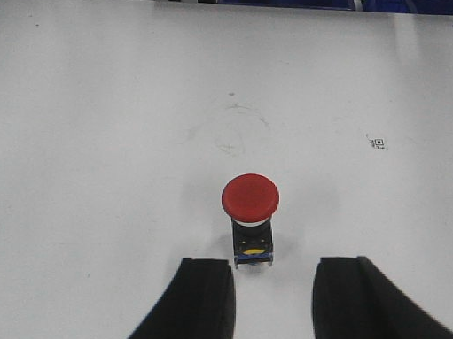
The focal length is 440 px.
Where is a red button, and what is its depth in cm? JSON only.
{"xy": [250, 196], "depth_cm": 29.3}
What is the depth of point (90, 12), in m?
0.541
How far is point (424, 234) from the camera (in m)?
0.367
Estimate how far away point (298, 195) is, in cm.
38.5
